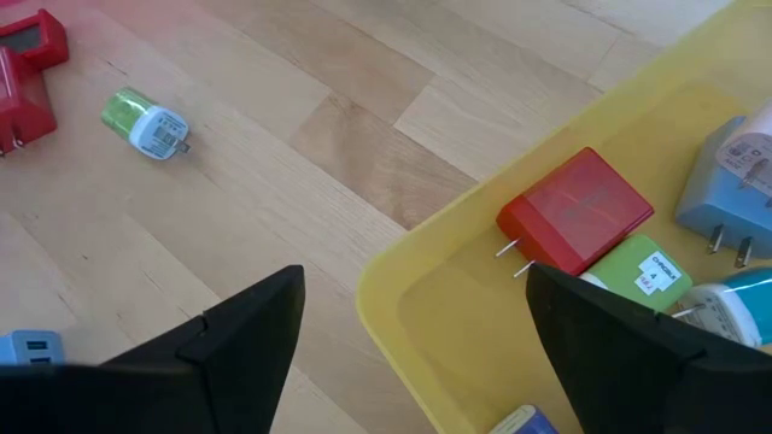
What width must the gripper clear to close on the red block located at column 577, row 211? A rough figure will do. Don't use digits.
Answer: fifty-nine millimetres
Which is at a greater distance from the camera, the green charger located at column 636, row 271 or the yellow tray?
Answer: the yellow tray
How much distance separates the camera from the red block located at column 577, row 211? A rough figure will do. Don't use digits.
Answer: one hundred eighty-four millimetres
